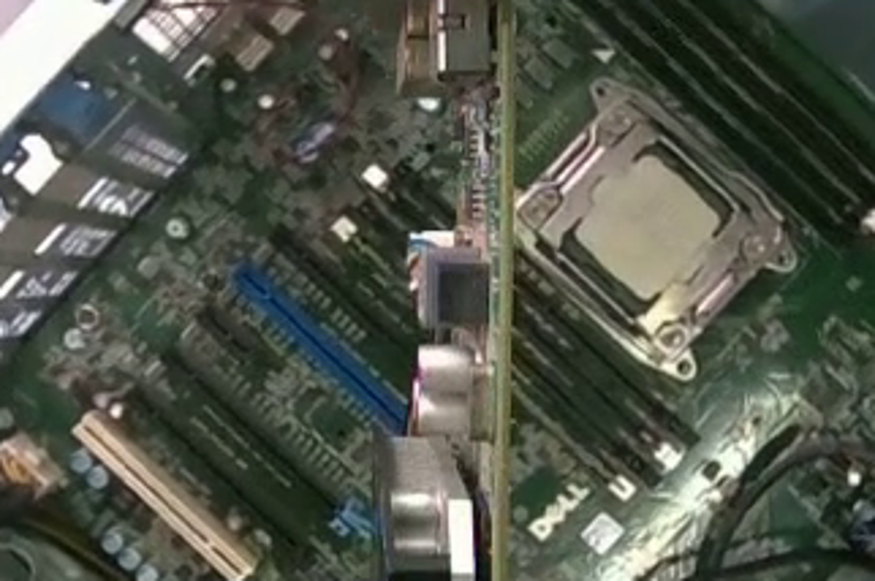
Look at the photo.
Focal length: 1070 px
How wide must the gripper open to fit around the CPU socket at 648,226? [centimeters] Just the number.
8.4
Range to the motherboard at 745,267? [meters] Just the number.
0.400
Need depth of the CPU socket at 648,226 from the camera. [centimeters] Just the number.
39.7
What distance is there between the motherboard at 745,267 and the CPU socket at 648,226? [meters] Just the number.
0.040
